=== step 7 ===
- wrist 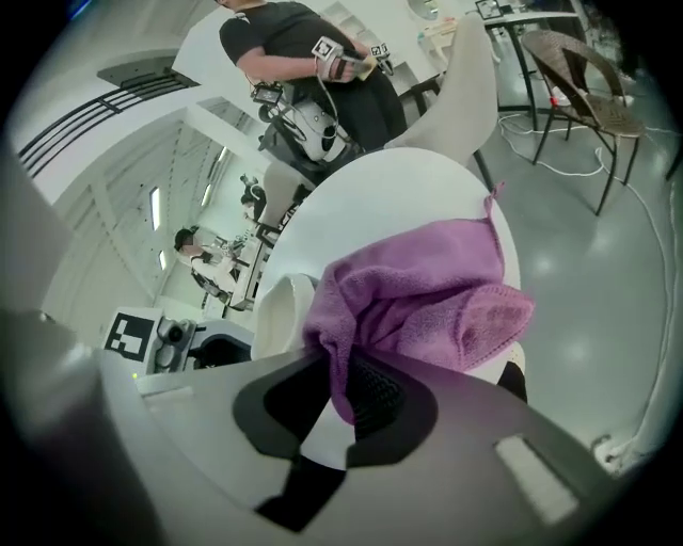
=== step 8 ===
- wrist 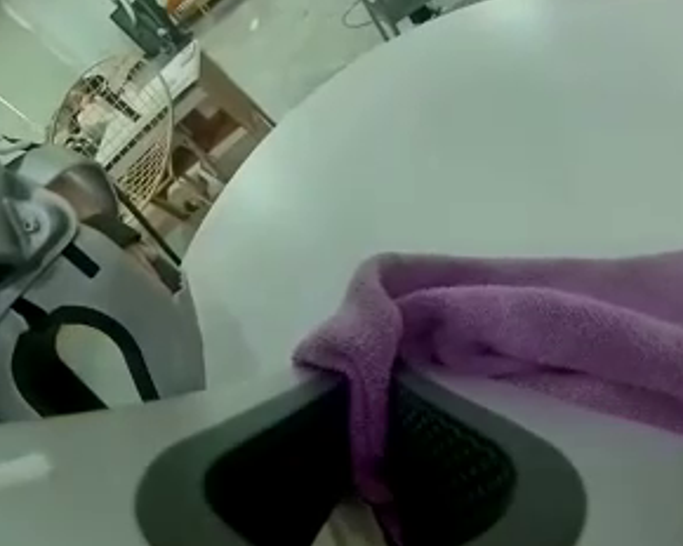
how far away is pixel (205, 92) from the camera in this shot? In this image, the depth of pixel (205, 92) is roughly 125.7 cm.
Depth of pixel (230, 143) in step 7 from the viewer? The depth of pixel (230, 143) in step 7 is 193.1 cm.
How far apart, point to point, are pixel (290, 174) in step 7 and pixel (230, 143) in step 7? The vector from pixel (290, 174) in step 7 to pixel (230, 143) in step 7 has a length of 233.7 cm.
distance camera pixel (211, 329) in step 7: The image puts pixel (211, 329) in step 7 at a depth of 15.3 cm.
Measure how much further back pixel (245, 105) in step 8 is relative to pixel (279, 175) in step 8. Along the depth axis, pixel (245, 105) in step 8 lies beyond pixel (279, 175) in step 8 by 135.7 cm.
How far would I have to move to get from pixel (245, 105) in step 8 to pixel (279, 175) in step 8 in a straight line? The segment joining pixel (245, 105) in step 8 and pixel (279, 175) in step 8 has a length of 161.7 cm.
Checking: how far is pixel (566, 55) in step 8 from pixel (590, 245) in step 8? The actual distance between pixel (566, 55) in step 8 and pixel (590, 245) in step 8 is close to 13.7 cm.
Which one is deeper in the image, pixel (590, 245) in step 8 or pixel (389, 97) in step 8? Checking pixel (389, 97) in step 8 against pixel (590, 245) in step 8, the farther from the camera turns out to be pixel (389, 97) in step 8.
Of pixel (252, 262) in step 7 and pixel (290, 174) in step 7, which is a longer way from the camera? Depth comparison of pixel (252, 262) in step 7 and pixel (290, 174) in step 7: the farther is pixel (252, 262) in step 7.
